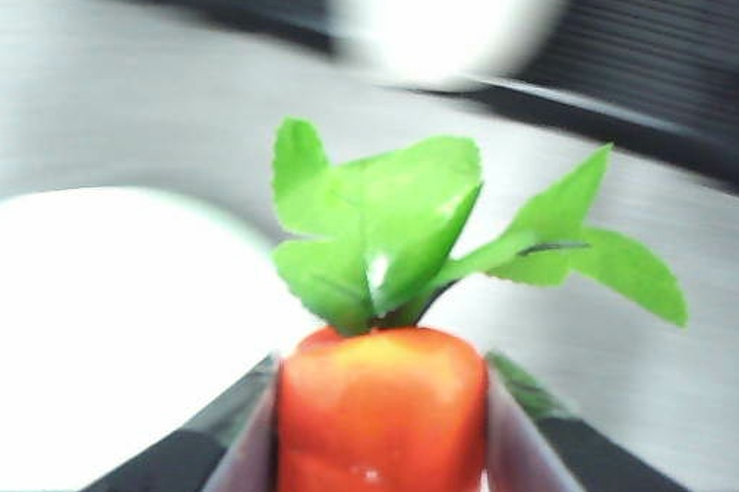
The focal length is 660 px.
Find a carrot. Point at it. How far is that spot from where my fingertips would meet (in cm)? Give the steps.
Where the fingertips would meet: at (382, 368), depth ≈ 13.4 cm
Carrot: at (379, 407), depth ≈ 10.7 cm
Ahead = object depth - fingertip depth = 10.7 - 13.4 = -2.7 cm
Right of the fingertips ≈ 0.0 cm
Down from the fingertips ≈ 0.1 cm
Straight-line distance = √(ahead² + right² + down²) = √((-2.7)² + 0.0² + 0.1²) = 2.7 cm
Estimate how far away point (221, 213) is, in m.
0.27
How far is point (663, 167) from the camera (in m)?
0.25
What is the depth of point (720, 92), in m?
0.24
